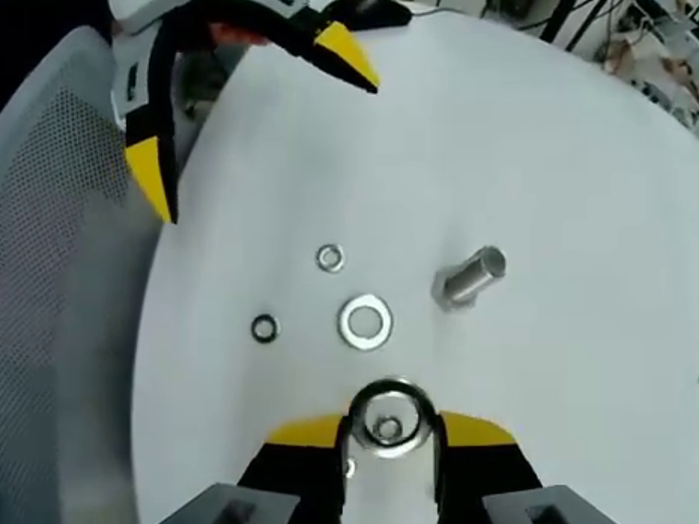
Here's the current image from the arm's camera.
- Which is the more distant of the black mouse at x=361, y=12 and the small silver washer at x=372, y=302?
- the black mouse
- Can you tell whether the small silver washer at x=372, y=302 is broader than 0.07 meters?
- no
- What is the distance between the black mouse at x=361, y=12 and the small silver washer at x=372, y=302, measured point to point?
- roughly 12.9 inches
